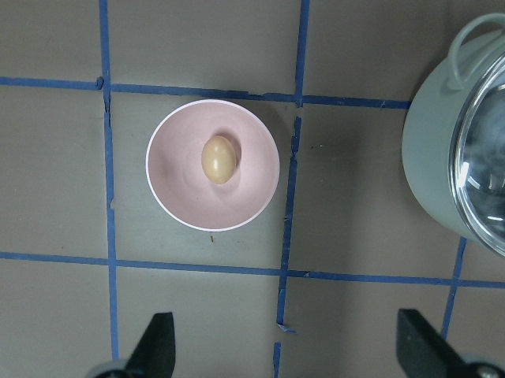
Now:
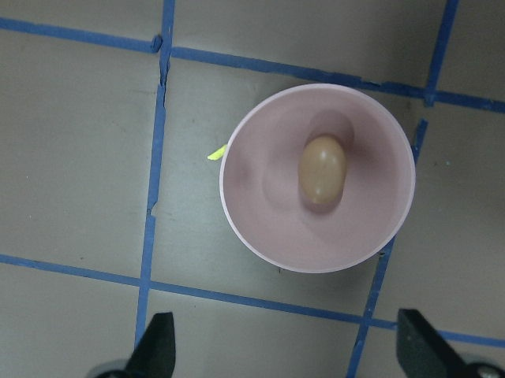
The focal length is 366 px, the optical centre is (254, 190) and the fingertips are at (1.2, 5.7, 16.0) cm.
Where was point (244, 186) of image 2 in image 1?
[169, 177]
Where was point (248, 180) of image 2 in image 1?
[172, 173]
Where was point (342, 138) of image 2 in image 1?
[230, 136]
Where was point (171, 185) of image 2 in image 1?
[122, 184]
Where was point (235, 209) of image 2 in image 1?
[162, 193]
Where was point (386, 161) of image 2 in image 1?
[260, 148]
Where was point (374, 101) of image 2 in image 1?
[241, 108]
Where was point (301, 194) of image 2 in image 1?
[208, 177]
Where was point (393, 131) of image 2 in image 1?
[259, 127]
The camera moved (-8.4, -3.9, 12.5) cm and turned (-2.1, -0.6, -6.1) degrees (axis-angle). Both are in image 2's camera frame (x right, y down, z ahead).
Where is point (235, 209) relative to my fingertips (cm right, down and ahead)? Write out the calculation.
Match in image 1: (162, 193)
Lens distortion: small
With the camera's turn undone = (162, 193) rotated by (2.1, 0.6, 6.1) degrees = (167, 170)
Parallax in x = 167 − 235 = -68 px
Pixels from centre = 167 − 254 = -87 px
Depth = (focal length × move right − pixels from centre × move ahead) ÷ parallax = (366 × (-8.4) − (-87) × 12.5) ÷ (-68) = (-3074.4 − (-1087.5)) ÷ (-68) = -1986.9 ÷ (-68) = 29.2 cm
Right of the camera = (x − centre x) × depth ÷ focal length = (235 − 254) × 29.2 ÷ 366 = -1.5 cm
Down from the camera = (y − centre y) × depth ÷ focal length = (209 − 190) × 29.2 ÷ 366 = 1.5 cm
Offset = (right, down, depth) − fingertips = (-1.5, 1.5, 29.2) − (1.2, 5.7, 16.0) = (-2.7, -4.2, 13.2) cm
Between the fingers? no
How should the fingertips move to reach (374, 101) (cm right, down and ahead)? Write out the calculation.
Match in image 1: (241, 108)
Lens distortion: small
With the camera's turn undone = (241, 108) rotated by (2.1, 0.6, 6.1) degrees = (254, 93)
Parallax in x = 254 − 374 = -120 px
Pixels from centre = 254 − 254 = 0 px
Depth = (focal length × move right − pixels from centre × move ahead) ÷ parallax = (366 × (-8.4) − 0 × 12.5) ÷ (-120) = (-3074.4 − 0) ÷ (-120) = -3074.4 ÷ (-120) = 25.6 cm
Right of the camera = (x − centre x) × depth ÷ focal length = (374 − 254) × 25.6 ÷ 366 = 8.4 cm
Down from the camera = (y − centre y) × depth ÷ focal length = (101 − 190) × 25.6 ÷ 366 = -6.2 cm
Offset = (right, down, depth) − fingertips = (8.4, -6.2, 25.6) − (1.2, 5.7, 16.0) = (7.2, -11.9, 9.6) cm
Between the fingers? no
